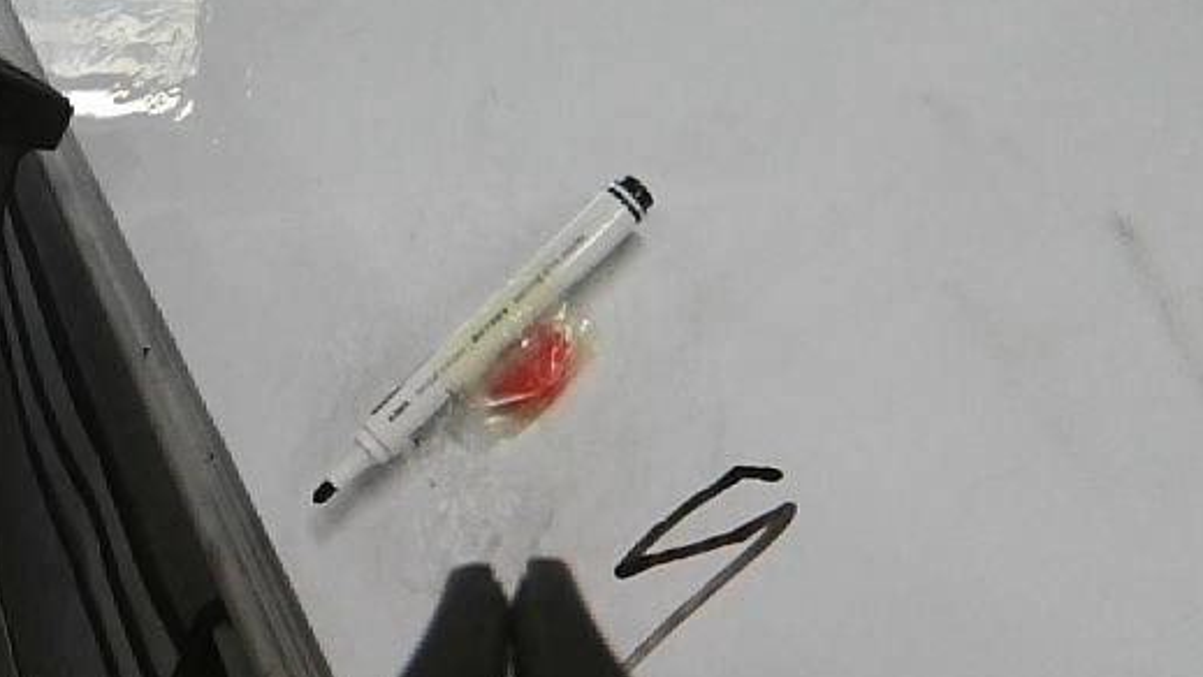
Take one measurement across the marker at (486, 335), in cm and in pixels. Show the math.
Real span ≈ 14.2 cm
Opposite edges: (316, 501), (642, 184)
Apparent span = √((642 - 316)² + (501 - 184)²) = 455 px
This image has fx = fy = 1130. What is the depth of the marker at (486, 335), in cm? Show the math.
Depth = focal length · real span / apparent span = 1130 · 14.2 / 455 = 35.3 cm
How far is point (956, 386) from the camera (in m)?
0.296
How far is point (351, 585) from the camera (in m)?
0.330
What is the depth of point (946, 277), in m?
0.313
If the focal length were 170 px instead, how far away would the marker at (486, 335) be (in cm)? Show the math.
Depth = focal length · real span / apparent span = 170 · 14.2 / 455 = 5.3 cm
